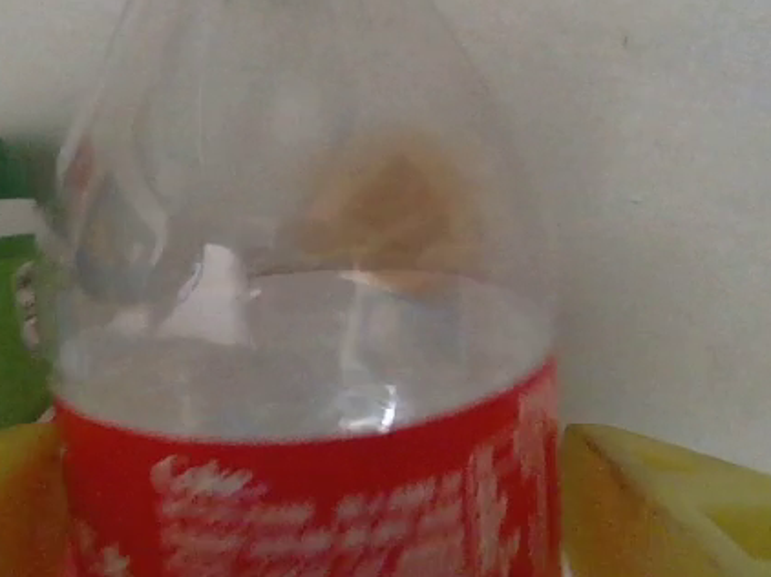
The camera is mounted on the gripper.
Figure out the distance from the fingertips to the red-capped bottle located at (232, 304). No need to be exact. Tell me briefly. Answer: The red-capped bottle located at (232, 304) is located 0.03 meters from the end effector's fingertips.
